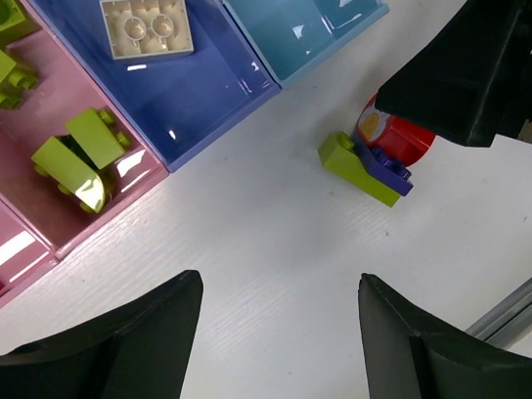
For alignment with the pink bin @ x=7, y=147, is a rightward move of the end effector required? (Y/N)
N
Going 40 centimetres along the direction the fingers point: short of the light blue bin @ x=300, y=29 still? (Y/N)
N
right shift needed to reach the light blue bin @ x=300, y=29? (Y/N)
Y
